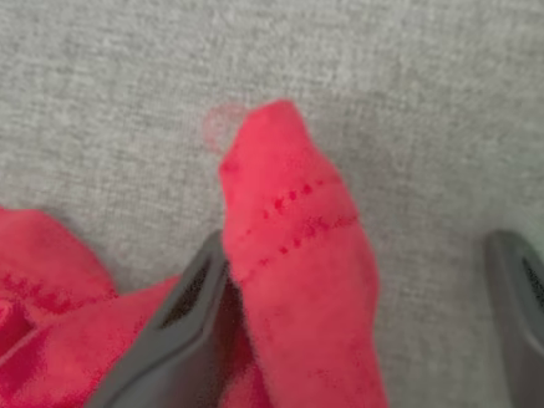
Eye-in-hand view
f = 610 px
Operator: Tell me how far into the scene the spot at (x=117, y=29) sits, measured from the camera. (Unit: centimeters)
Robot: 13.0 cm
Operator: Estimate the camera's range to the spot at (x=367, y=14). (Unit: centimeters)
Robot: 11.4 cm
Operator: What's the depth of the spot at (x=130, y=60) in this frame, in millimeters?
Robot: 129 mm
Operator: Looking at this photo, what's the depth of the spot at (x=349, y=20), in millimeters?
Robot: 115 mm
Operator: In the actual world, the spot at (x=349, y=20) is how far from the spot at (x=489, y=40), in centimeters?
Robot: 2.7 cm
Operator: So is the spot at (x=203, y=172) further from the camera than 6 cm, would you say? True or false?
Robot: true
